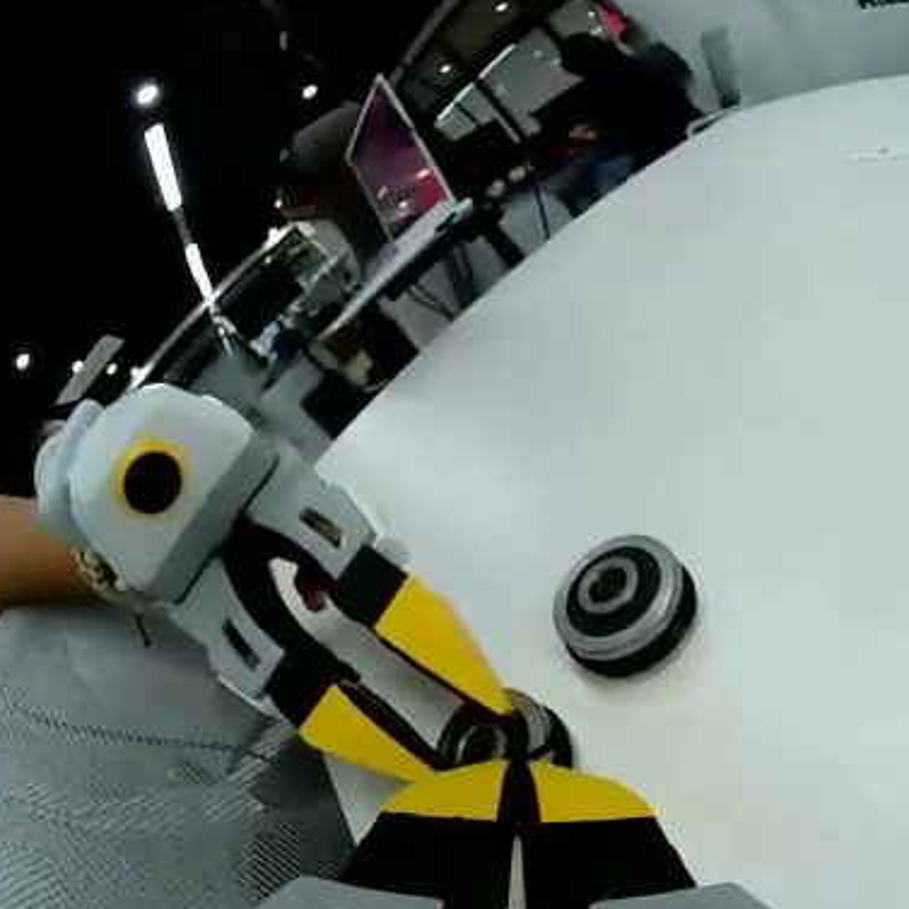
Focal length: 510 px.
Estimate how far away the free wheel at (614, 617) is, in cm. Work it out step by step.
Real size ≈ 4.2 cm
Opposite edges: (574, 658), (675, 558)
Size in the image = √((675 - 574)² + (658 - 558)²) = 142 px
Depth = focal length × real size / size in the image = 510 × 4.2 / 142 = 15.1 cm
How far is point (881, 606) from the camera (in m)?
0.109
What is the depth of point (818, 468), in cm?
15.0
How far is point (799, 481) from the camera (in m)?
0.153
